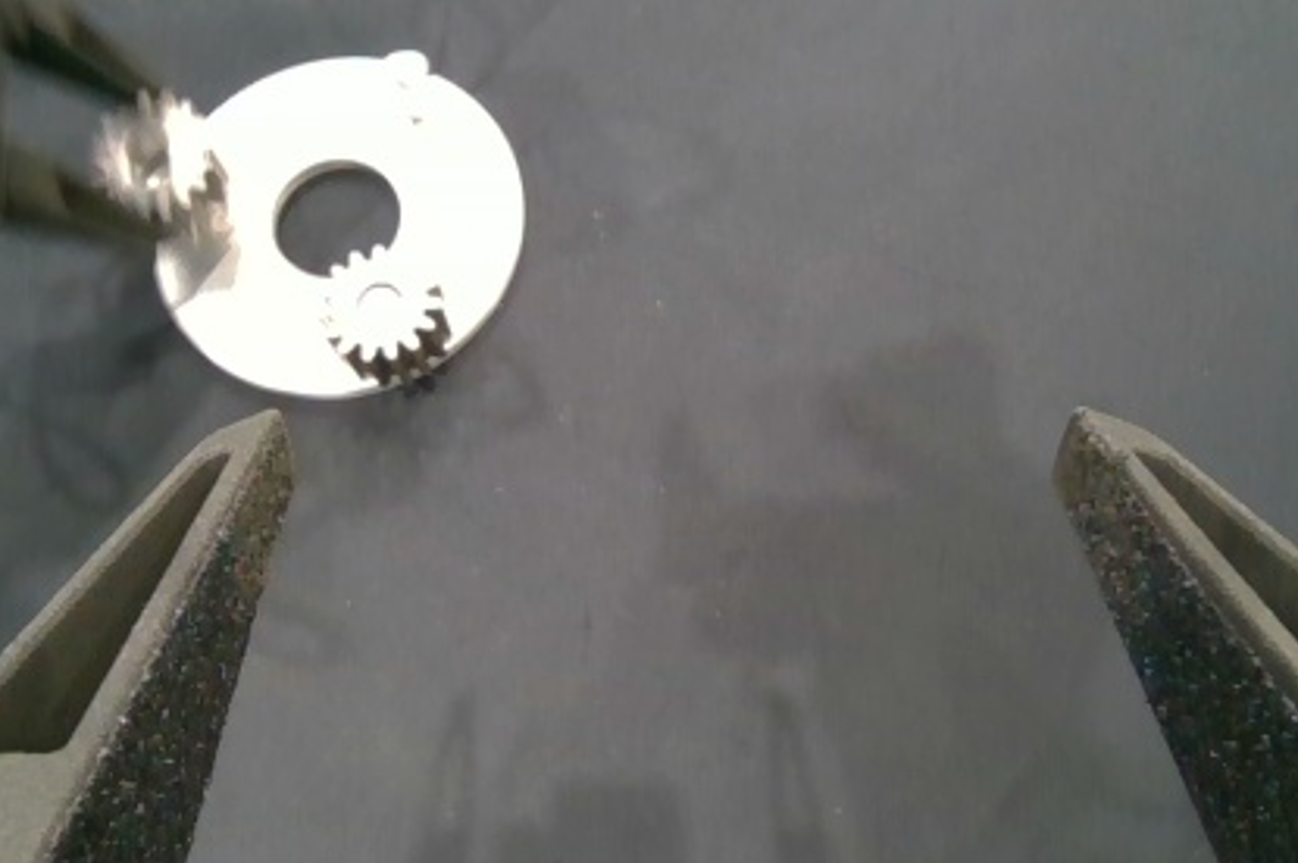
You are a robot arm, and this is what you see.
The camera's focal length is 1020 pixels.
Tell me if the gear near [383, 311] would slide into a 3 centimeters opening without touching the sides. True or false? False
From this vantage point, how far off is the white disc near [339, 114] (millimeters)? 394 millimeters
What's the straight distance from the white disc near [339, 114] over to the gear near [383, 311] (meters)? 0.097 meters
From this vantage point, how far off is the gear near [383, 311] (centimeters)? 35.3 centimeters
